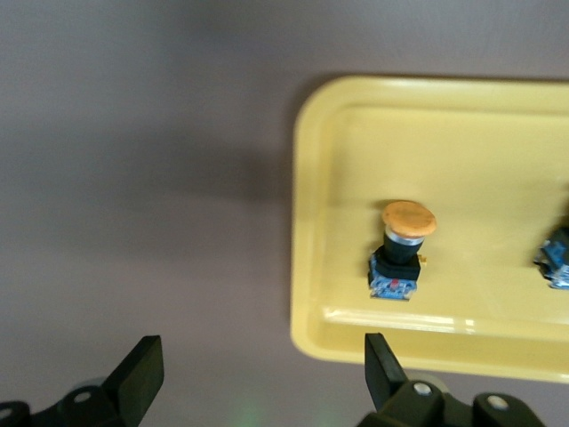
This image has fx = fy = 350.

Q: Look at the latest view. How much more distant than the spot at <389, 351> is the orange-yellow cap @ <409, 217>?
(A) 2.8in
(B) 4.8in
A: B
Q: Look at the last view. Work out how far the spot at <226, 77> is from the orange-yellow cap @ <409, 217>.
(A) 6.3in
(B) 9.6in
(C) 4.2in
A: A
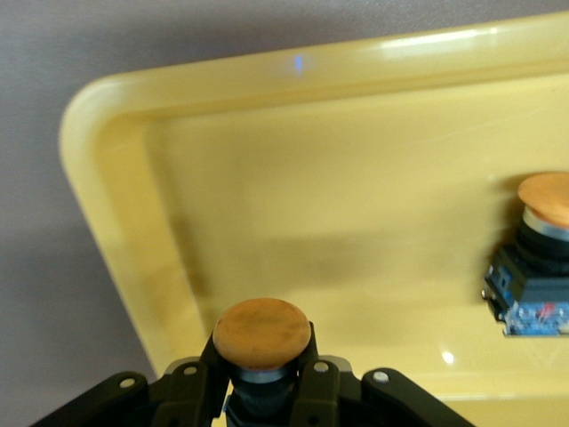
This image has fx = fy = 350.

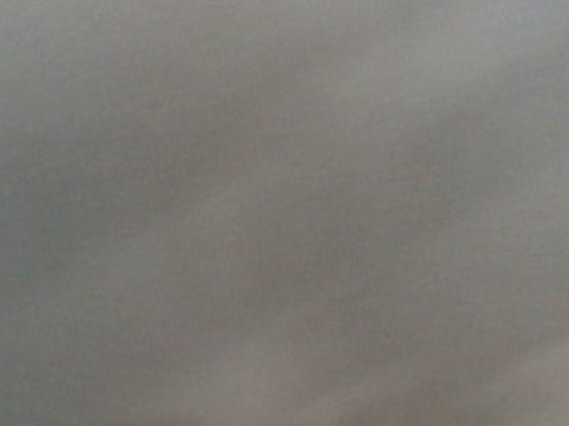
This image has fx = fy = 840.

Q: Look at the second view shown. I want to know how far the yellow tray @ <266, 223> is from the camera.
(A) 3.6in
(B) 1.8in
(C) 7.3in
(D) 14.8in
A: C
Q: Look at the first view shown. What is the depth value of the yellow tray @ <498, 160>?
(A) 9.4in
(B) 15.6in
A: A
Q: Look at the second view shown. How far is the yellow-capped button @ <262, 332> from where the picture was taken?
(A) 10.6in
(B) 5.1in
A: B
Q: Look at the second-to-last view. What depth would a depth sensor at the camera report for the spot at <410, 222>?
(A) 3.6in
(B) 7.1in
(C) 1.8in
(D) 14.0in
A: B
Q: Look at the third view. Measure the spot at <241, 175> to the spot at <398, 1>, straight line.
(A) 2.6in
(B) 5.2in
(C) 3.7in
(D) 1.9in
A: D
